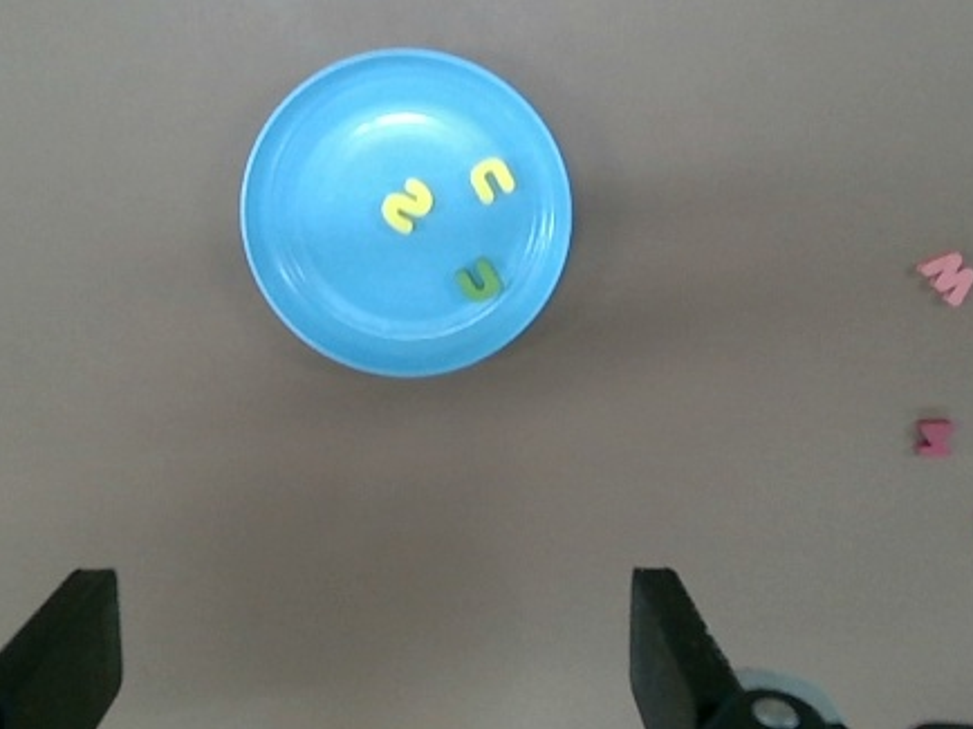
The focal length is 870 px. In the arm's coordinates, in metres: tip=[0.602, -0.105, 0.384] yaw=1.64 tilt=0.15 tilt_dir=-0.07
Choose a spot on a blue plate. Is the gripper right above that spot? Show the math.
Blue plate: at (404, 187)
Going straight down, the gripper lands at: (427, 212)
Offset right in the image ≈ -0.014 m
Offset up in the image ≈ 0.016 m
Image right, in the arm's axes = (cos(yaw), sin(yaw)) = (cos(1.64), sin(1.64)) = (-0.069, 0.998)
Image up, in the arm's axes = (-sin(yaw), cos(yaw)) = (-0.998, -0.069)
Move = offset right * image right + offset up * image up = -0.014 * (-0.069, 0.998) + 0.016 * (-0.998, -0.069) = (-0.015, -0.015) m
New position = tip + move = (0.602, -0.105) + (-0.015, -0.015) = (0.587, -0.120) m
Length of the move = sqrt((-0.015)^2 + (-0.015)^2) = 0.021 m
Lined up (within 0.02 m)? 0.021 >= 0.02, so no
